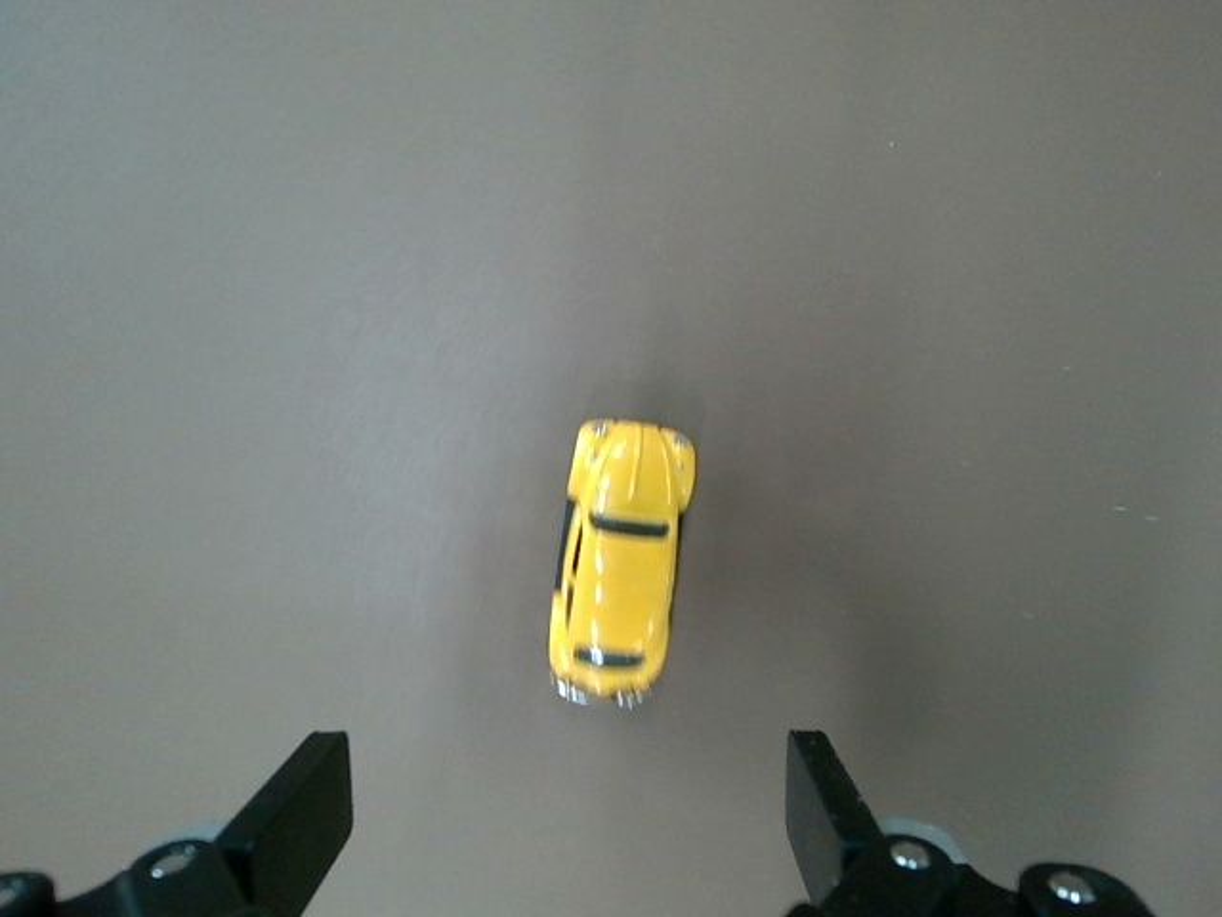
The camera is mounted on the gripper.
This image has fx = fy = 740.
Question: What's the overall length of the yellow beetle car at pixel 634,469? Answer in cm. Just the number.
Answer: 10.7

Question: Give your best guess for how wide the yellow beetle car at pixel 634,469 is. Answer in cm. Just the number.
Answer: 4.3

Question: At what distance from the camera does the yellow beetle car at pixel 634,469 appear? Answer in cm. Just the number.
Answer: 27.0

